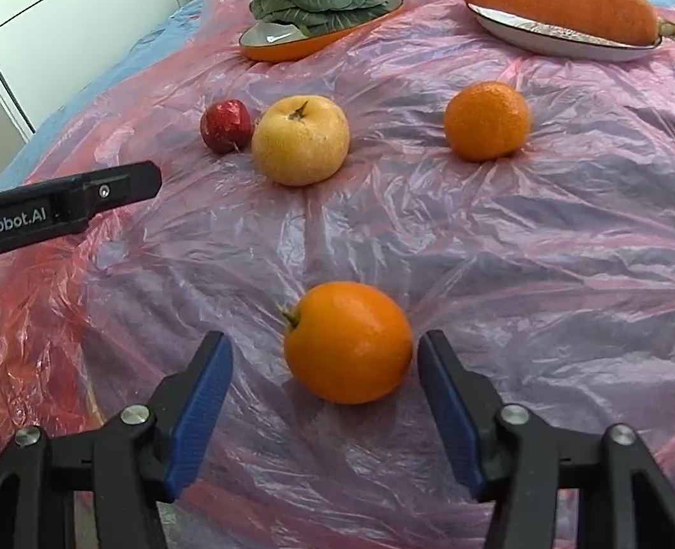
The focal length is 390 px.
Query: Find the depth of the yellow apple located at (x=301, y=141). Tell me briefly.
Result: About 18.4 centimetres from the camera.
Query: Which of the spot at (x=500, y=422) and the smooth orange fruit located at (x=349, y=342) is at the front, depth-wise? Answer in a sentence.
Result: Pretty sure it's the spot at (x=500, y=422).
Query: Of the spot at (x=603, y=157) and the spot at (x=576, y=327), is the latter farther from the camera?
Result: no
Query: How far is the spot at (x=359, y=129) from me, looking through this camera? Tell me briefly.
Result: Around 21.4 centimetres.
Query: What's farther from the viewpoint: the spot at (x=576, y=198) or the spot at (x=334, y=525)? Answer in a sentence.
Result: That's the spot at (x=576, y=198).
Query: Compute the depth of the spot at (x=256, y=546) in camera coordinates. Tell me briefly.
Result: Close to 9.9 centimetres.
